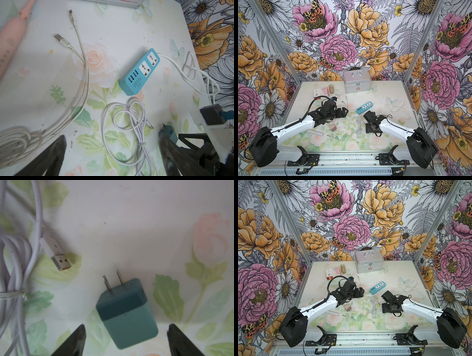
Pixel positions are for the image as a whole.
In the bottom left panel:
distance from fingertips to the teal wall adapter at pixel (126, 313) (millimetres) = 14
